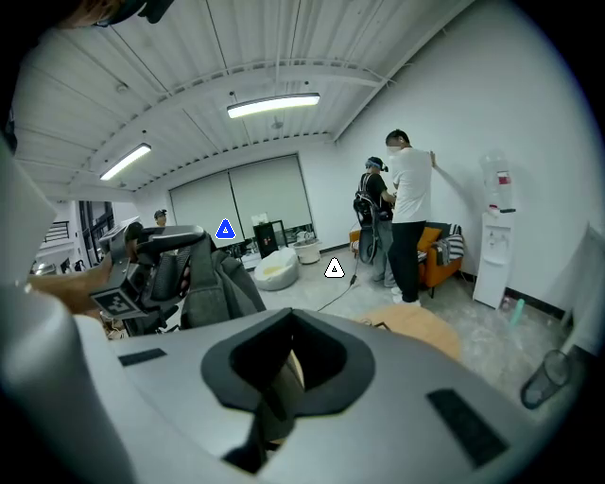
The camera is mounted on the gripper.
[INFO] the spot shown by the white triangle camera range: 2.36 m
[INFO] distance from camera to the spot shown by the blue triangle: 3.08 m
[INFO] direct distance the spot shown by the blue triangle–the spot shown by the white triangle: 2.50 m
